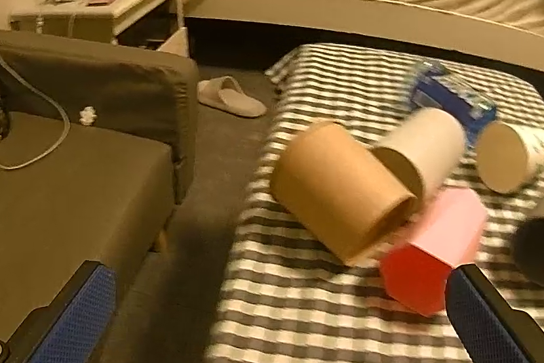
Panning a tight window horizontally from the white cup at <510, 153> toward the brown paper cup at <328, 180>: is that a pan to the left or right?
Left.
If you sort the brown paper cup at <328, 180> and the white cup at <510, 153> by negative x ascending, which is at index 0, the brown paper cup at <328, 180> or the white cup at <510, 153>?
The white cup.
